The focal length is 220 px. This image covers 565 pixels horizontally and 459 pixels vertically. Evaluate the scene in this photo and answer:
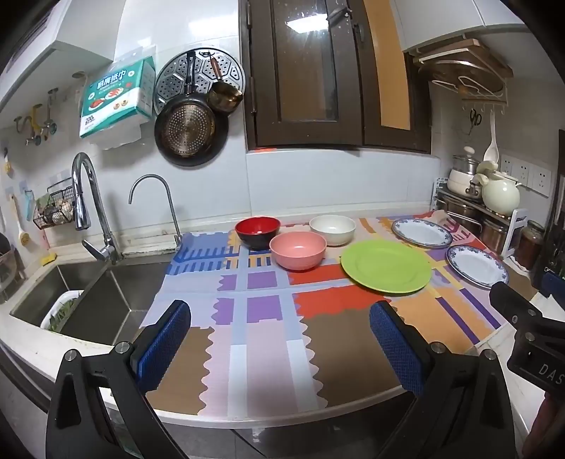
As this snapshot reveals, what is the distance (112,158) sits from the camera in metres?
0.52

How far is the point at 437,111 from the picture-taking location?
585 millimetres

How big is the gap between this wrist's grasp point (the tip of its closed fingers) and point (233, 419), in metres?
0.20

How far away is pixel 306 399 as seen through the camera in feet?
0.70

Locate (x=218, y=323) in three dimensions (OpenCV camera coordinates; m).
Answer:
(-0.105, 0.143, 0.341)

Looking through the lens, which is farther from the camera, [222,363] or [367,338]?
[367,338]

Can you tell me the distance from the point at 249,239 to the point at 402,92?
0.81 meters

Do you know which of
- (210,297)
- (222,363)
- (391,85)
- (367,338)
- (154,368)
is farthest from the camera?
(391,85)

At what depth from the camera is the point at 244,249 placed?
1.904 feet

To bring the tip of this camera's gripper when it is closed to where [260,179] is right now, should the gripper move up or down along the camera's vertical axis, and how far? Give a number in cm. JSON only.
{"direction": "up", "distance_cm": 21.7}

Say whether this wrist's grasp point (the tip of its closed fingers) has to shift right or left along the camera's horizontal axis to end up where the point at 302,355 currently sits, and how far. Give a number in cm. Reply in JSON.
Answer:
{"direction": "right", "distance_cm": 3.2}

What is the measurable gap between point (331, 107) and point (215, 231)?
0.54m

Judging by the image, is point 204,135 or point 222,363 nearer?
point 222,363

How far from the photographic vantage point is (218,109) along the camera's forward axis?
1.553 feet

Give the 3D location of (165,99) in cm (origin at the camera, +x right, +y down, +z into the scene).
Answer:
(-33.9, -41.6, 47.3)

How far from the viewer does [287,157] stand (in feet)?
2.00

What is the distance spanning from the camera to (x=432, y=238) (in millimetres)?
562

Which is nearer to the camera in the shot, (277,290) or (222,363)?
(222,363)

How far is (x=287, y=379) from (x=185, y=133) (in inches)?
23.64

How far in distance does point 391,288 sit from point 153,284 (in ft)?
2.13

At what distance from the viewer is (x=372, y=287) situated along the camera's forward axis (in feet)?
1.23

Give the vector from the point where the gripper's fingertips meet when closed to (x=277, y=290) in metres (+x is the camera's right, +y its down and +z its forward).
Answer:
(-0.005, 0.064, 0.288)

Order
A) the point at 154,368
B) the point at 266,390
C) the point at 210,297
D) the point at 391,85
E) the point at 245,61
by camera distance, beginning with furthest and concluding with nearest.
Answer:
the point at 391,85
the point at 245,61
the point at 210,297
the point at 266,390
the point at 154,368

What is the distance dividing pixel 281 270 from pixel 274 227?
0.15 meters

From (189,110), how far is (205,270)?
426mm

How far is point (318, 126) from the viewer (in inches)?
22.76

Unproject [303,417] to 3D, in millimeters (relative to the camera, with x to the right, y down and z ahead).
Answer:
(28, 211, 194)
